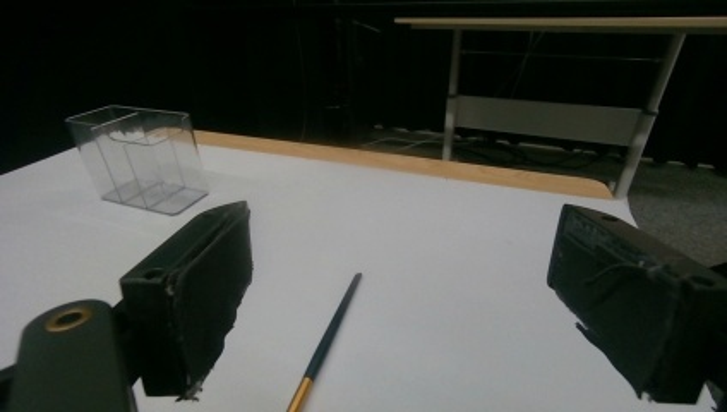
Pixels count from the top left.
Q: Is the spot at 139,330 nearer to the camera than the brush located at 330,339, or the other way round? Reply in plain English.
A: Should be the spot at 139,330.
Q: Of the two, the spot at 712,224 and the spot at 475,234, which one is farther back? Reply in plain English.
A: The spot at 712,224, by depth.
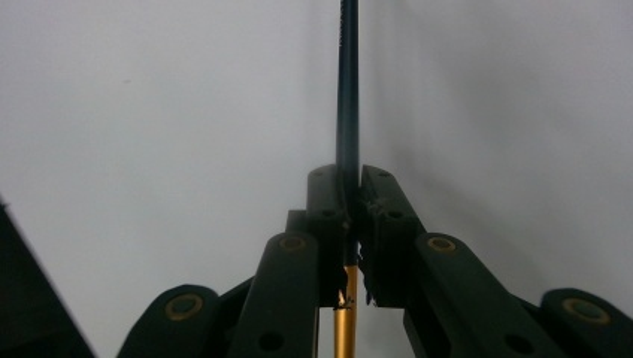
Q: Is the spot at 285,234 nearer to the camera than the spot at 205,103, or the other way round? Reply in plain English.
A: Should be the spot at 285,234.
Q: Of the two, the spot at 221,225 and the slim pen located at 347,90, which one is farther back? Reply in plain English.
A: The spot at 221,225, by depth.
